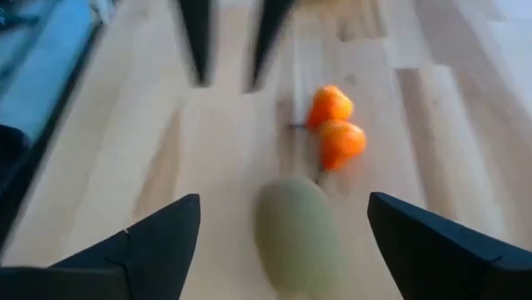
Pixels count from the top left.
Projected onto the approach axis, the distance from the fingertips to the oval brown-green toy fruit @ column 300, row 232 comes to 3 inches.
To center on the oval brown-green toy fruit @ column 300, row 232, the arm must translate right.
